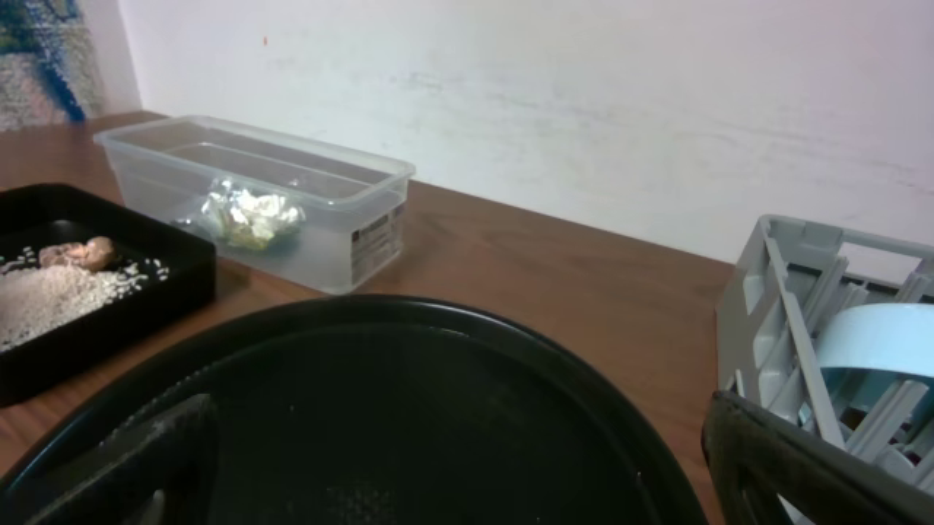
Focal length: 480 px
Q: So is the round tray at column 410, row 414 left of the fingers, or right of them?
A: left
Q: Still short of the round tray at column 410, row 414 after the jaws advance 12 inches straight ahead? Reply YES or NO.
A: NO
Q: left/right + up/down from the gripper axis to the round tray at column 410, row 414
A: left: 1.4 inches, down: 6.2 inches
